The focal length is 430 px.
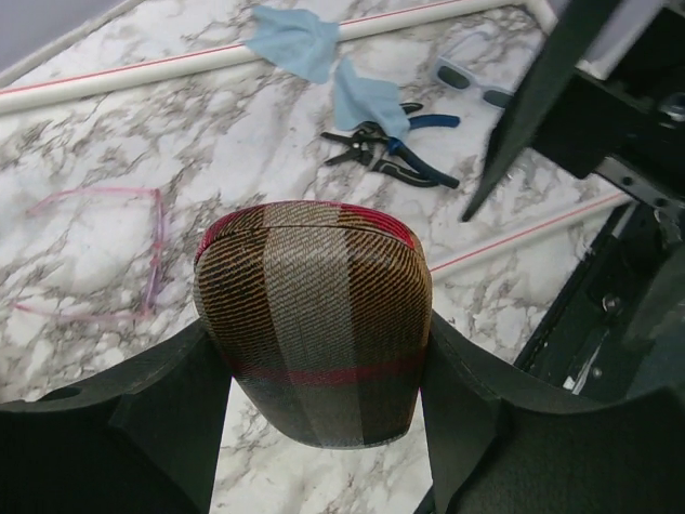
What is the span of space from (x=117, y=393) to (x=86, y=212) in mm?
504

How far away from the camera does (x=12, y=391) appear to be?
43.0cm

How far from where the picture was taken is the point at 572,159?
22.9 cm

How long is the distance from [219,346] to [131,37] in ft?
2.04

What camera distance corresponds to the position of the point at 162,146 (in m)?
0.54

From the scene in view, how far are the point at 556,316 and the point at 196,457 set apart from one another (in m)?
0.56

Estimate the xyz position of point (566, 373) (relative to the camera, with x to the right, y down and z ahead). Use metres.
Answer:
(0.287, 0.150, 0.537)

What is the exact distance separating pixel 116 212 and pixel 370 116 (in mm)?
348

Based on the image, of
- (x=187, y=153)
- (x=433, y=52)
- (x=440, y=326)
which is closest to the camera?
(x=440, y=326)

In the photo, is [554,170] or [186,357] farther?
[554,170]

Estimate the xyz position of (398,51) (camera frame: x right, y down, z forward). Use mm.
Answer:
(86, -314, 647)

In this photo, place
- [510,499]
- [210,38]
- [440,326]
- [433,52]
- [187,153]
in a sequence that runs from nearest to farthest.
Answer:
[510,499], [440,326], [187,153], [210,38], [433,52]

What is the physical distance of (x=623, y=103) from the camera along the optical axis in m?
0.20

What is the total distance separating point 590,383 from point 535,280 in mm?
146

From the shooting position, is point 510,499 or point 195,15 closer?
point 510,499

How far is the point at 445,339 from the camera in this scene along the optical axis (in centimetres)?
10.9

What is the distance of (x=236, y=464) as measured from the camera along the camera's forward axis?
17.50 inches

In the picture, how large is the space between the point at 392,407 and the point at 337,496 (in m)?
0.39

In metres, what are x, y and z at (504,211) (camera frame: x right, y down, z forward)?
(0.228, -0.064, 0.595)

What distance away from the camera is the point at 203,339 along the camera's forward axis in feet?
0.37

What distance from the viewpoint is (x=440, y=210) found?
57.8 centimetres

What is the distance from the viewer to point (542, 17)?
2.290 ft

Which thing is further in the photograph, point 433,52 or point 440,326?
point 433,52
